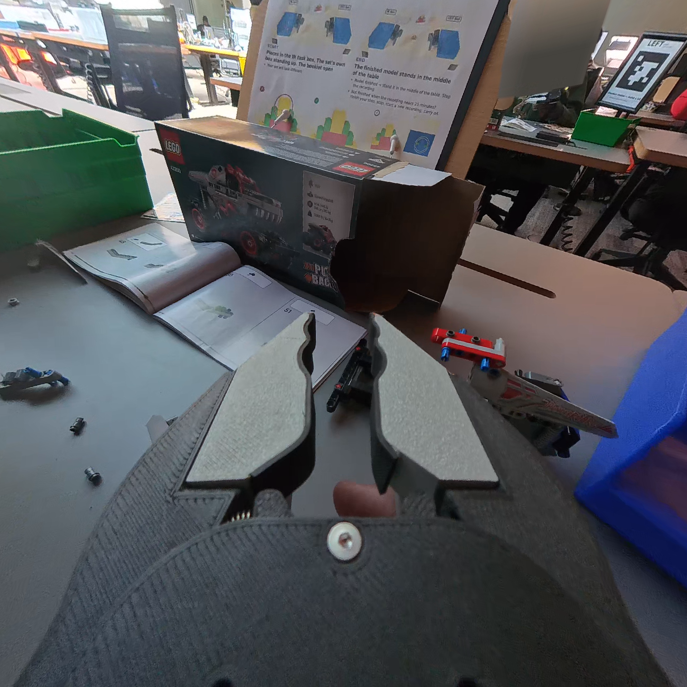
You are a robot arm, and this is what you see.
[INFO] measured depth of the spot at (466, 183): 0.9 ft.
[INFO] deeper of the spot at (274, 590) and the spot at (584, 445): The spot at (584, 445).
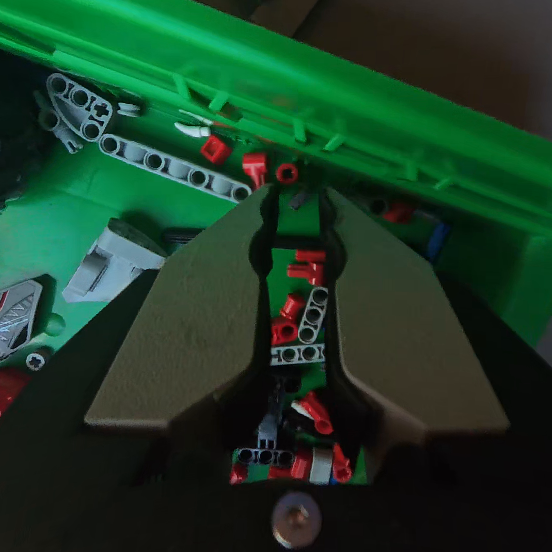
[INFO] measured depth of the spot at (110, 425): 0.2 ft.
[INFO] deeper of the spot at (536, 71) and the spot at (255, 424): The spot at (536, 71).
